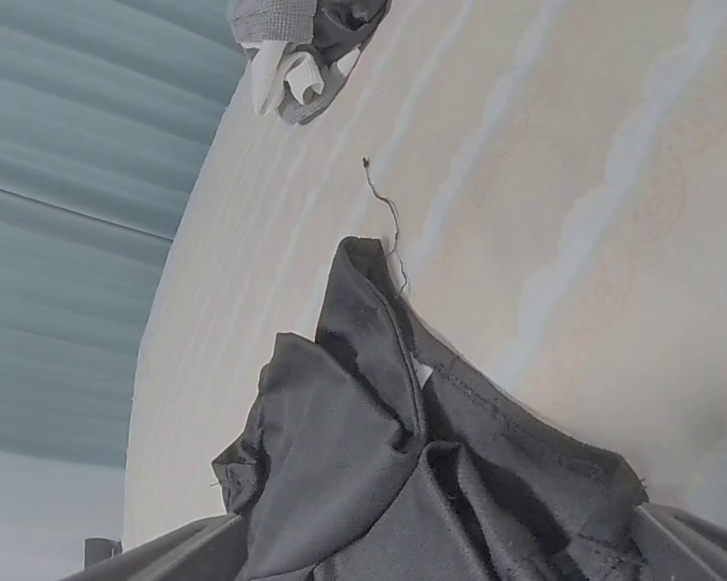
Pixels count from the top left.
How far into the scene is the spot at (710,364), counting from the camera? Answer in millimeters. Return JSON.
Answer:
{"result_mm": 80}
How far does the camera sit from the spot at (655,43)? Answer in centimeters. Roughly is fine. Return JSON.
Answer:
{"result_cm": 11}
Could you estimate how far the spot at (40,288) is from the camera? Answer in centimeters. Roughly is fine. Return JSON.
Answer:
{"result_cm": 167}
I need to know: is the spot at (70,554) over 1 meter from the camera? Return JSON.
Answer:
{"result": true}
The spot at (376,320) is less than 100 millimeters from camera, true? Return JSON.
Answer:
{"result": false}
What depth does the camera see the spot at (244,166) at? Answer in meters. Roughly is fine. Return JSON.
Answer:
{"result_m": 0.63}
